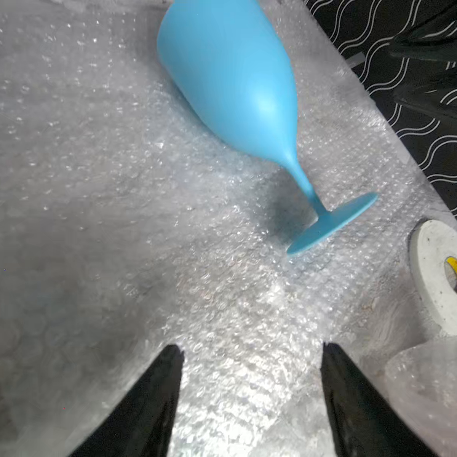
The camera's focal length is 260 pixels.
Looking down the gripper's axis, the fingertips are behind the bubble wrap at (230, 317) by 6.1 cm.
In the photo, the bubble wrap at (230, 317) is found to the left of the gripper.
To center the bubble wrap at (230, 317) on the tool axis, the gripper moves 1.7 cm to the left and 4.2 cm down.
